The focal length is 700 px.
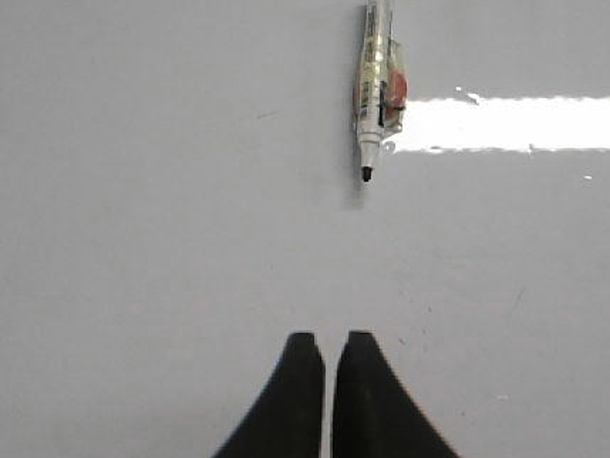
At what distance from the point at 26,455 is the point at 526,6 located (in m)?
0.37

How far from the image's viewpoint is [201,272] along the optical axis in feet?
1.24

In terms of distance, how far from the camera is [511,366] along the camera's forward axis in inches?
13.91

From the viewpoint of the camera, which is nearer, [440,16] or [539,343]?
[539,343]

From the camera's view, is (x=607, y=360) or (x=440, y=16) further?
(x=440, y=16)

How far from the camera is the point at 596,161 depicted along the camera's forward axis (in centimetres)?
38.3

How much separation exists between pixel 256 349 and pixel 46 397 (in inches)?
4.18

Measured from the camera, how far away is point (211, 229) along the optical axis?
386mm

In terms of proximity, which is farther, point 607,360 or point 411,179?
point 411,179

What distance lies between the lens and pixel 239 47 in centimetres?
42.0

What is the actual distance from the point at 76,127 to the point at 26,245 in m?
0.07

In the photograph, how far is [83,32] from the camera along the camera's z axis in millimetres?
430

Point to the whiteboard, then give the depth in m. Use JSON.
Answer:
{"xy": [88, 155], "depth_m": 0.403}

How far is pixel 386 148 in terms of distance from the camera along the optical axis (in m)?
0.39

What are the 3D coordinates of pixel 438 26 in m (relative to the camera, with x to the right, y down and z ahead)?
(0.081, -0.123, 0.416)

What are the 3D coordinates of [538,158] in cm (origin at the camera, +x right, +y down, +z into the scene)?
(13.0, -3.9, 38.6)

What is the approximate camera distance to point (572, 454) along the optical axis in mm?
340

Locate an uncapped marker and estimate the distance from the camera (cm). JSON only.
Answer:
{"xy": [376, 70], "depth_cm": 38.3}
